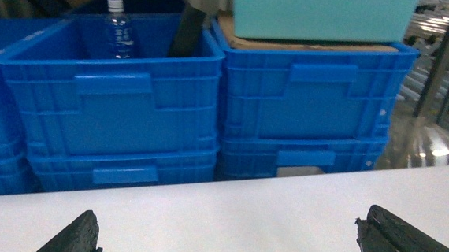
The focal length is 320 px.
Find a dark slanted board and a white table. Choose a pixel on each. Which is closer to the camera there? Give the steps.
Dark slanted board: at (185, 31), depth ≈ 61.4 cm
White table: at (220, 221), depth ≈ 45.8 cm
Depths: 45.8 < 61.4
Closer to the camera: white table
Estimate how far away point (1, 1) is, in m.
1.069
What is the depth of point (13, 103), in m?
0.480
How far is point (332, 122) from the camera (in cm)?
55.9
